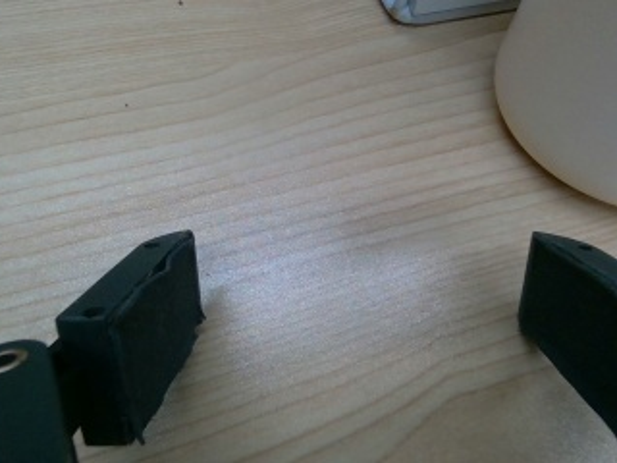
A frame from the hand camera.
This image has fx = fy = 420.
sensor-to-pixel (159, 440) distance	9.1 cm
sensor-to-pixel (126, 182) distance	12.3 cm
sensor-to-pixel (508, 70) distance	12.2 cm
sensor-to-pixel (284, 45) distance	15.0 cm
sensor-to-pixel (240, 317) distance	10.3 cm
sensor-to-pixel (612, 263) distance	7.2 cm
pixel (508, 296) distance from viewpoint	10.5 cm
